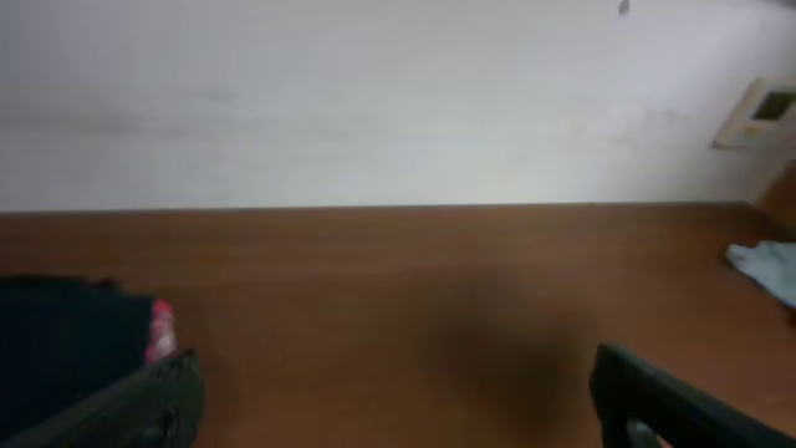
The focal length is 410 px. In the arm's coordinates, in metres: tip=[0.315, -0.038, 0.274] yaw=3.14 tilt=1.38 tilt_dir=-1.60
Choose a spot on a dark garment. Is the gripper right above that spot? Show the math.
Dark garment: at (72, 324)
Spot straight below the gripper: below the picture
Gap right in the picture ≈ -0.227 m
Gap up in the picture ≈ 0.150 m
Picture right, in the arm's axes = (cos(yaw), sin(yaw)) = (cos(3.14), sin(3.14)) = (-1.000, 0.002)
Picture up, in the arm's axes = (-sin(yaw), cos(yaw)) = (-0.002, -1.000)
Move = gap right · picture right + gap up · picture up = -0.227 · (-1.000, 0.002) + 0.150 · (-0.002, -1.000) = (0.227, -0.150) m
Target = tip + move = (0.315, -0.038) + (0.227, -0.150) = (0.542, -0.188) m
Distance to move = √(0.227² + (-0.150)²) = 0.272 m
Lined up (within 0.02 m)? 0.272 ≥ 0.02, so no
